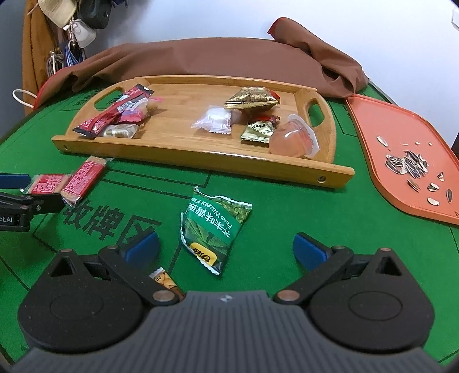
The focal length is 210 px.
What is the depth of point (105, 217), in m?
0.17
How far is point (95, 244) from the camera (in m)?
0.15
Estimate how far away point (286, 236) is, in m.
0.16
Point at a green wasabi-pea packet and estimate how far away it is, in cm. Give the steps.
Location: (213, 227)
Opposite edges: (181, 215), (234, 240)
Size in the image = √((234 − 181)² + (240 − 215)²) = 59 px
True size ≈ 4.3 cm
Distance from the camera = focal length × true size / size in the image = 210 × 4.3 / 59 = 15.3 cm
